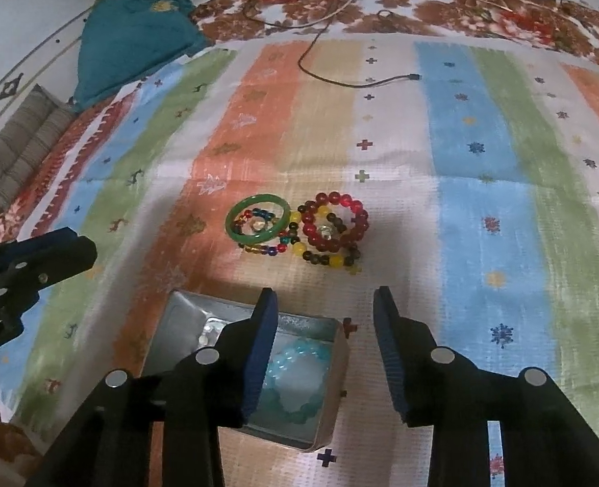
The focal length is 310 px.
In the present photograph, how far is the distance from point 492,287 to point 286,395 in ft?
0.684

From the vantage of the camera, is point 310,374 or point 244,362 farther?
point 310,374

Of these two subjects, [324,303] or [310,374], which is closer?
[310,374]

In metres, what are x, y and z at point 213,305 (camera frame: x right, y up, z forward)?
(-0.070, -0.050, 0.244)

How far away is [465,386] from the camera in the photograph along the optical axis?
0.065 meters

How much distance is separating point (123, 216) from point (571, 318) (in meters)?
0.556

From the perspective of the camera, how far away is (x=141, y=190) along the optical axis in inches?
16.43

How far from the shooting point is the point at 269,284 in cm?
30.5

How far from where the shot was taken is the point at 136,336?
0.291 meters

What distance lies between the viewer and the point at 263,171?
0.387m

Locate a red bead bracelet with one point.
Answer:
[337,221]

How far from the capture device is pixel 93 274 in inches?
13.91

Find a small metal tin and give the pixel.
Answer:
[331, 420]

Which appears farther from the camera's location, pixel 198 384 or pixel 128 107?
pixel 128 107

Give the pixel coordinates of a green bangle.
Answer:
(257, 221)

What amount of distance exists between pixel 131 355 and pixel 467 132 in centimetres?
48.1

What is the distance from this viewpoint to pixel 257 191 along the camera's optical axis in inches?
14.68

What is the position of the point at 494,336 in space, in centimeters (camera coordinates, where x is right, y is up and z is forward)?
(16.7, -8.5, 22.6)

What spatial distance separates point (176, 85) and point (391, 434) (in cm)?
70.4

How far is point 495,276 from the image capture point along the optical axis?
25.5 cm

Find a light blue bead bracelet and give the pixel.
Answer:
(298, 382)
